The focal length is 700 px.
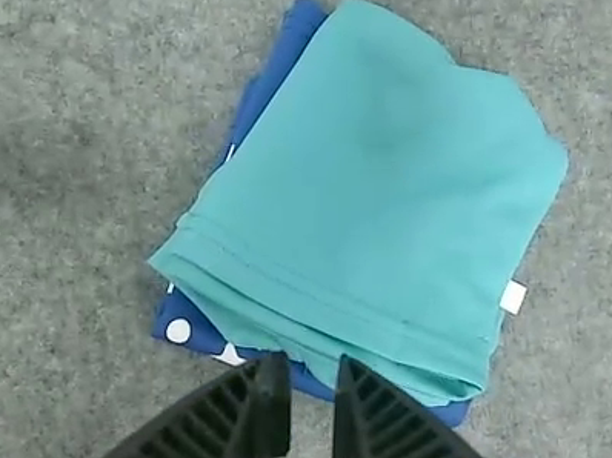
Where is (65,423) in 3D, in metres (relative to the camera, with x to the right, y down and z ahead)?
(-0.099, 0.080, 0.287)

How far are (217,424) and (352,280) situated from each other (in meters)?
0.180

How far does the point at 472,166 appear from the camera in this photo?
0.316 m

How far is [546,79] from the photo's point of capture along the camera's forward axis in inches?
15.23

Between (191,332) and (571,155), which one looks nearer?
(191,332)

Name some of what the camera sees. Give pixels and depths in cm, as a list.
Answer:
- teal shirt (369, 199): 30.3 cm

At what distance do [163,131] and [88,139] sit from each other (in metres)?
0.032

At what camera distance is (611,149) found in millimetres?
395

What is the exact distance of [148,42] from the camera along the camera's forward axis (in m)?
0.318

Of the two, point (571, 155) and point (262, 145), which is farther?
point (571, 155)

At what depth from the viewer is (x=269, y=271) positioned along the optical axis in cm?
28.2

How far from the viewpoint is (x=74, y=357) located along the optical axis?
0.958ft

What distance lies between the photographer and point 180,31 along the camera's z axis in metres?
0.324

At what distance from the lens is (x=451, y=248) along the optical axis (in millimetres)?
306

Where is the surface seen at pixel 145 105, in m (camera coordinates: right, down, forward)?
(-0.071, -0.055, 0.314)

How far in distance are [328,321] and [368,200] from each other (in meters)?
0.057

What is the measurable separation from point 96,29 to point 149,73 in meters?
0.029

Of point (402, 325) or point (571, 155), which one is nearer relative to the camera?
point (402, 325)
